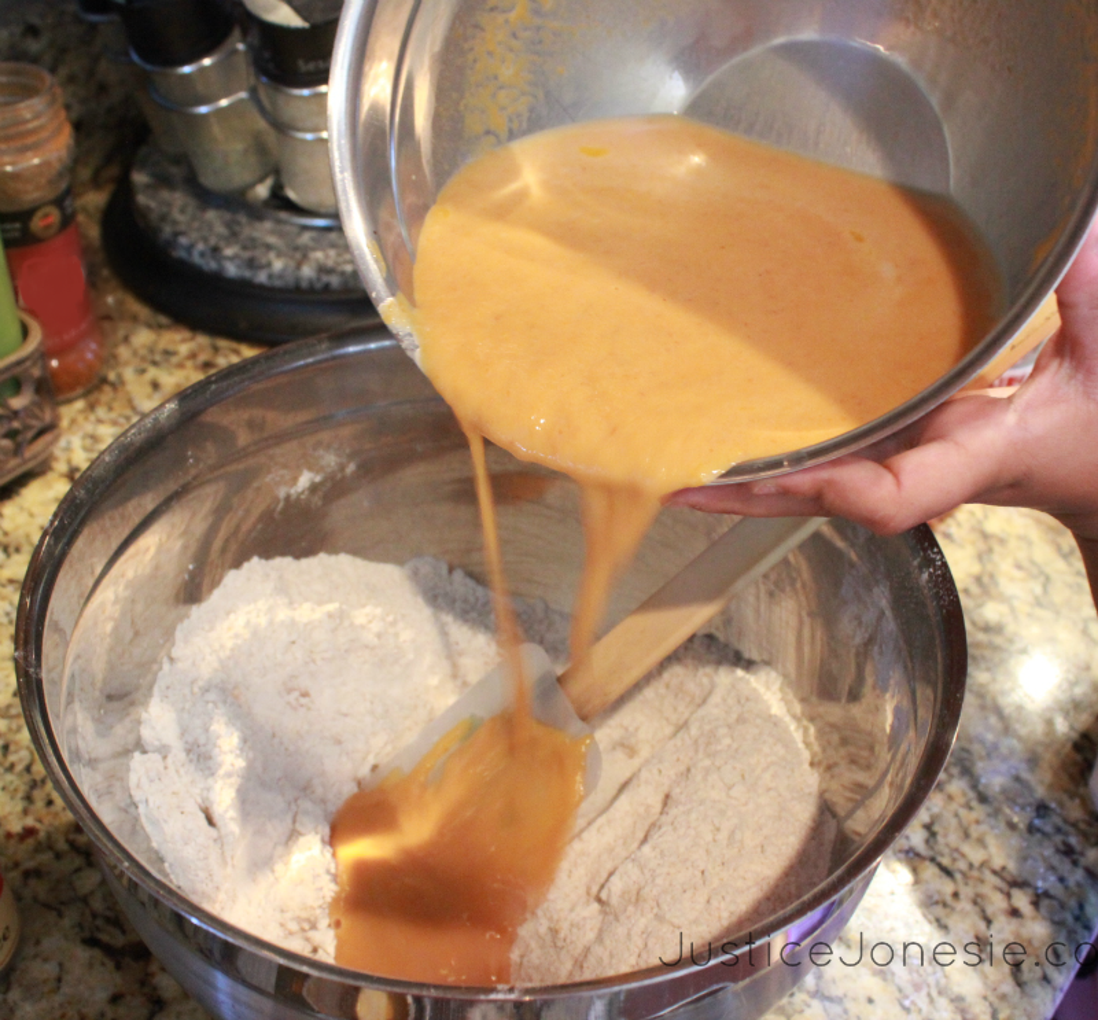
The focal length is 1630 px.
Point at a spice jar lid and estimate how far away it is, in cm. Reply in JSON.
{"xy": [293, 51], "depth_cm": 68.8}
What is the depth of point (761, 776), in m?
0.616
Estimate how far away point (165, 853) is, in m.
0.561
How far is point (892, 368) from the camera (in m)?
0.491
